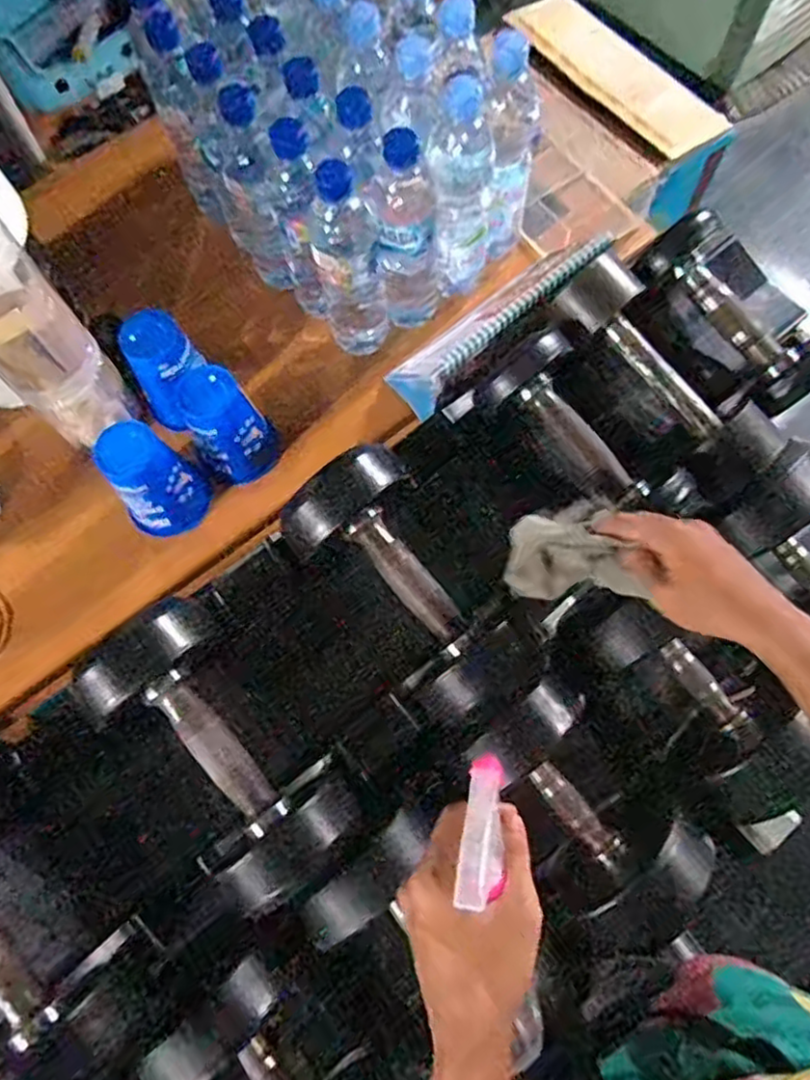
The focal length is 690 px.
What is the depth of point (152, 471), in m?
0.63
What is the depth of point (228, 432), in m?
0.66
